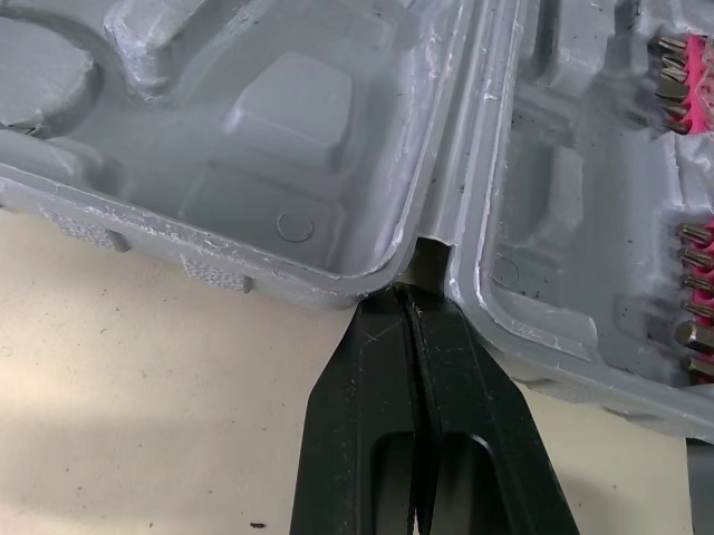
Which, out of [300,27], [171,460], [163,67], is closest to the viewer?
[171,460]

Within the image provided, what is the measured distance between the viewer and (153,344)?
0.08 m

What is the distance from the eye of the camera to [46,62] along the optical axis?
0.09m

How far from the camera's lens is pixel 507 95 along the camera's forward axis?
106 mm

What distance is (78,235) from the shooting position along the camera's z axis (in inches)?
3.22

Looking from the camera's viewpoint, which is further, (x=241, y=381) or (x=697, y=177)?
(x=697, y=177)

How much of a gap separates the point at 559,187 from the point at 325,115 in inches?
2.50

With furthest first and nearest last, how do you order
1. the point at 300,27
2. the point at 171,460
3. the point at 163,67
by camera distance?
the point at 300,27
the point at 163,67
the point at 171,460

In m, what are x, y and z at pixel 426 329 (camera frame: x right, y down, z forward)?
(0.012, 0.011, 0.077)

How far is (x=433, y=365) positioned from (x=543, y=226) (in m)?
0.06

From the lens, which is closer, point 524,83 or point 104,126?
point 104,126

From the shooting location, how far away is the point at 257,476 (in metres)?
0.08

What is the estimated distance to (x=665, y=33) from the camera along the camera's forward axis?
152 millimetres

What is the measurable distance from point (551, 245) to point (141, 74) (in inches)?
4.10

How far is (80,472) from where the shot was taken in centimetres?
7.4

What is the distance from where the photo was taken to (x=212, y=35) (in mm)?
108

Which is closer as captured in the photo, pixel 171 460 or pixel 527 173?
pixel 171 460

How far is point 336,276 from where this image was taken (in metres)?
0.07

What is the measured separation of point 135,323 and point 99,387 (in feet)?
0.04

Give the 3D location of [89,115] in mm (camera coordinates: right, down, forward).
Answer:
(-57, -32, 92)

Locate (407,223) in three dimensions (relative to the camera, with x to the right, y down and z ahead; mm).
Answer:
(10, -8, 86)

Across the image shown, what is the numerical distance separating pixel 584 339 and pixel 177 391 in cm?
7.8

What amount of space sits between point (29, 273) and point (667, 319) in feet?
0.47
